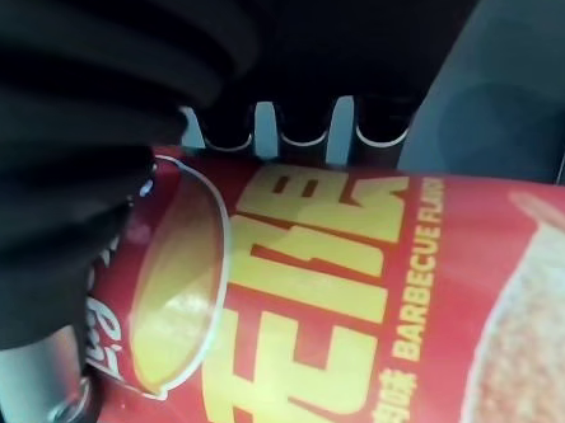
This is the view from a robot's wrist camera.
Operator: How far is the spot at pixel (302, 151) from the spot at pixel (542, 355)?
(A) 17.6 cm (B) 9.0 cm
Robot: (B) 9.0 cm
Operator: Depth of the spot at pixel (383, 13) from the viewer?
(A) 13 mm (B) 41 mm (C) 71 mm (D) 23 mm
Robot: (C) 71 mm
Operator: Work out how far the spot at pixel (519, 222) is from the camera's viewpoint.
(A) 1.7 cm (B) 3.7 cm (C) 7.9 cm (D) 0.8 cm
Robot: (C) 7.9 cm
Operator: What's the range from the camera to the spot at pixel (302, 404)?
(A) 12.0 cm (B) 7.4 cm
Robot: (B) 7.4 cm
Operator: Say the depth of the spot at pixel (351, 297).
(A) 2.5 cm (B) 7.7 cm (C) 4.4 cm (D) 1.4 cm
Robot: (B) 7.7 cm
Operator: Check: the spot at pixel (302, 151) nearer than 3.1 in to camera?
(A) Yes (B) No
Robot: (B) No
